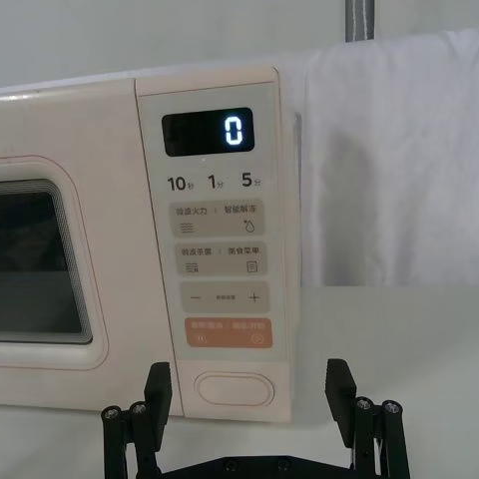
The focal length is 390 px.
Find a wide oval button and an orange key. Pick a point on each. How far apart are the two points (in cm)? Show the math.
Wide oval button: pixel (233, 387), depth ≈ 27.6 cm
Orange key: pixel (229, 332), depth ≈ 26.1 cm
Gap in the image plane ≈ 4.2 cm
Depth gap = 27.6 − 26.1 = 1.5 cm
Straight-line distance = √(gap in the image plane² + depth gap²) = √(4.2² + 1.5²) = 4.5 cm
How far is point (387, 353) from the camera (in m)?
0.370
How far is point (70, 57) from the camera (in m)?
0.685
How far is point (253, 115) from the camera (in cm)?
21.3
